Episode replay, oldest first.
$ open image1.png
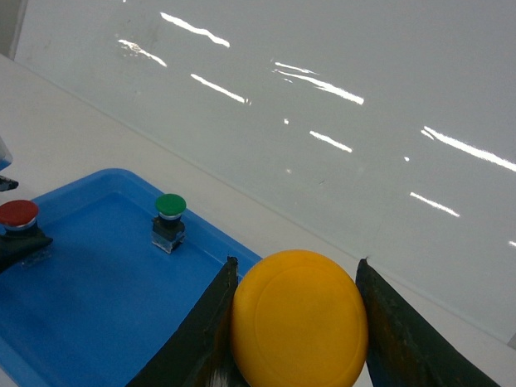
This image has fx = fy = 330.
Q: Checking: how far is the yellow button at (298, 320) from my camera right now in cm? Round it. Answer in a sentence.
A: Its depth is about 8 centimetres.
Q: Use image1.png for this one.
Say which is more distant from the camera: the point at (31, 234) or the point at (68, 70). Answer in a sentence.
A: I'd go with the point at (68, 70).
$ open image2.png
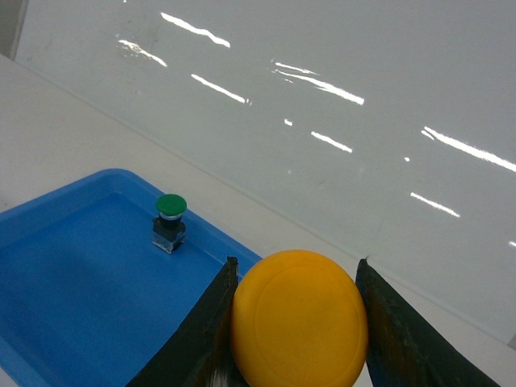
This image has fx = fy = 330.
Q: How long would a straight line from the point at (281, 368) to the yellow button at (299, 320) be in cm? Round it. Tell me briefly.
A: Around 1 centimetre.
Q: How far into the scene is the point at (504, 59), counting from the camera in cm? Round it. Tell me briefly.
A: Depth: 45 centimetres.
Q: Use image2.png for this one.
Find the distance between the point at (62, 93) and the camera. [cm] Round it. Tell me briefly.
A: Roughly 73 centimetres.
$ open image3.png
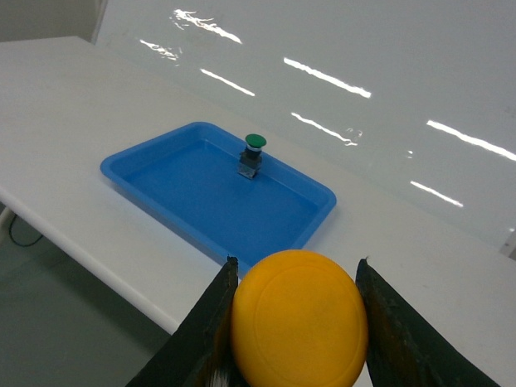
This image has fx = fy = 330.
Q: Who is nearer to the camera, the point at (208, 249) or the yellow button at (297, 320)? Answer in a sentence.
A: The yellow button at (297, 320) is nearer the lens.
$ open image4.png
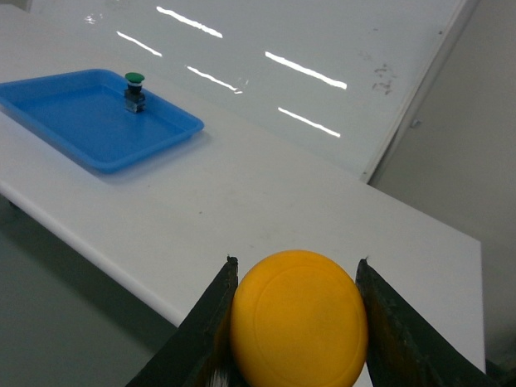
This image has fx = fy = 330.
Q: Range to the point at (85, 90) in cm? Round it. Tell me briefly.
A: 75 centimetres.
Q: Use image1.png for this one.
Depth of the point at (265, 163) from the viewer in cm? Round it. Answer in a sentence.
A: The depth is 59 centimetres.
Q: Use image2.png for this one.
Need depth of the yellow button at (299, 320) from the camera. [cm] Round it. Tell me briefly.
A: 8 centimetres from the camera.
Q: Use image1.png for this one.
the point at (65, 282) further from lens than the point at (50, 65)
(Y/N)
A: N
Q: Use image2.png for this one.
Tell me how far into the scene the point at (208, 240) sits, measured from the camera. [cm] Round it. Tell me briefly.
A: 45 centimetres, roughly.
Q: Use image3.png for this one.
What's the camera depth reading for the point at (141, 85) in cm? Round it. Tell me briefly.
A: About 82 centimetres.
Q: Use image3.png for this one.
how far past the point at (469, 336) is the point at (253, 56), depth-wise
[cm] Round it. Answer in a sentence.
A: The gap is 33 centimetres.
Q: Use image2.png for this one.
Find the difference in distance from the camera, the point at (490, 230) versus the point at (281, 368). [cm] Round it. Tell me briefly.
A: 41 centimetres.
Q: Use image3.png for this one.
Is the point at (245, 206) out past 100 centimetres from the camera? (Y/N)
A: N
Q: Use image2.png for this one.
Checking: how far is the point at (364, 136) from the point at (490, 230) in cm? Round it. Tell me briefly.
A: Best guess: 23 centimetres.
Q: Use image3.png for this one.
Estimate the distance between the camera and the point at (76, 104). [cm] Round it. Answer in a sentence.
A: The point at (76, 104) sits about 69 centimetres away.
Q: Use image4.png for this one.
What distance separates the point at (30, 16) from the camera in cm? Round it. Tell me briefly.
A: Close to 104 centimetres.
